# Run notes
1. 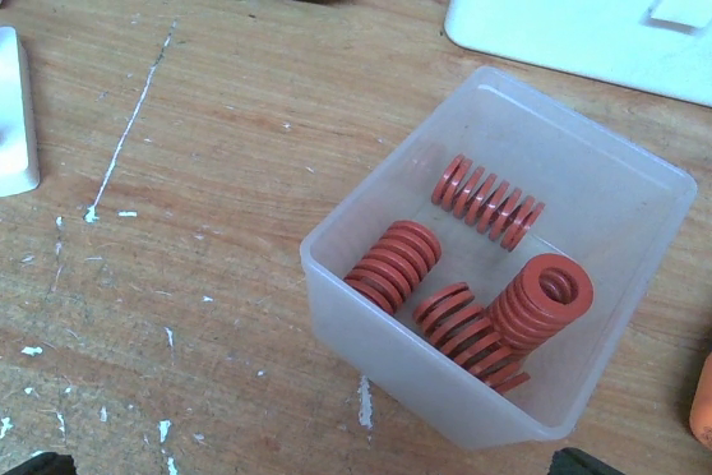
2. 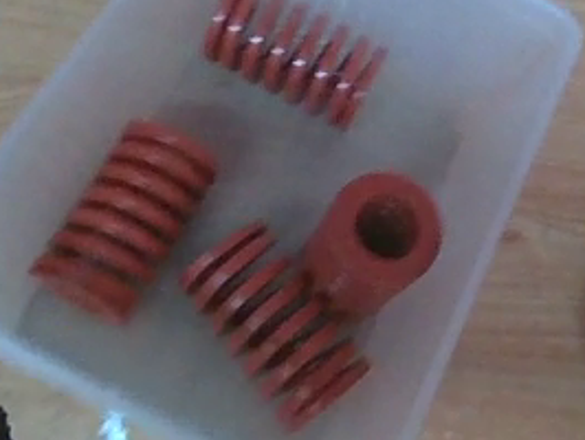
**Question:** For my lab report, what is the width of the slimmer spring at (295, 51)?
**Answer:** Somewhere near 2.8 centimetres.

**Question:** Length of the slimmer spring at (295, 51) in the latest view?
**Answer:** Around 5.1 centimetres long.

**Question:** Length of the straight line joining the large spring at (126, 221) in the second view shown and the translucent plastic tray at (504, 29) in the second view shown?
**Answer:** Roughly 11.7 centimetres.

